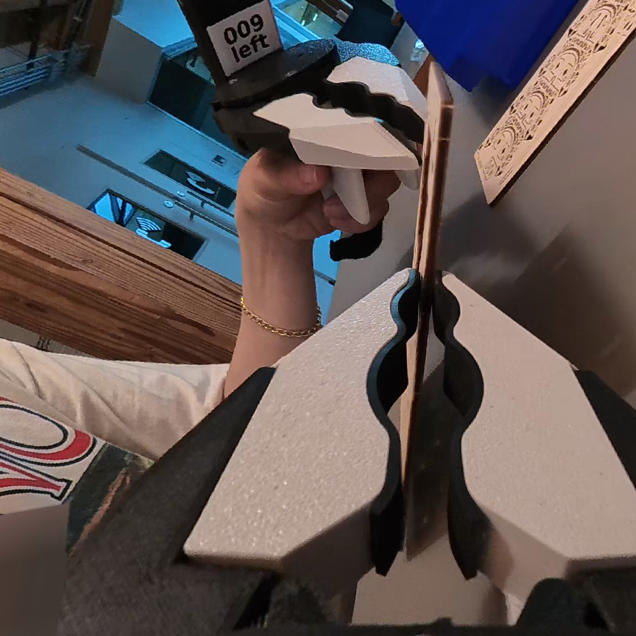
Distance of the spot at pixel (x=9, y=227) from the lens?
92.7 cm
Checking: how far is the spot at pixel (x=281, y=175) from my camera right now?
27.7 cm
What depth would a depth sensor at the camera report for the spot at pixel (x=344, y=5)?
467.8 cm
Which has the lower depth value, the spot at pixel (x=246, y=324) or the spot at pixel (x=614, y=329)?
the spot at pixel (x=614, y=329)
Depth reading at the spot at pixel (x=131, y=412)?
47.1 cm
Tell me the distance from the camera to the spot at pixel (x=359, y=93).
24.2 cm
